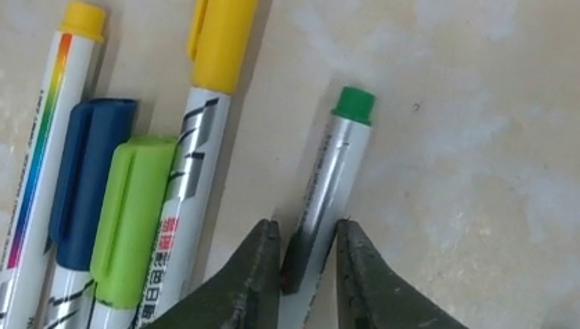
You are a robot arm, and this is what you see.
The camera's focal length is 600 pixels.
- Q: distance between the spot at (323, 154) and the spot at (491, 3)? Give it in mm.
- I'd say 59 mm.
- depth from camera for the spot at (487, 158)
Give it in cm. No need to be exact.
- Roughly 16 cm from the viewpoint.
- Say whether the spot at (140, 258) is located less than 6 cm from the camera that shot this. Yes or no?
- No
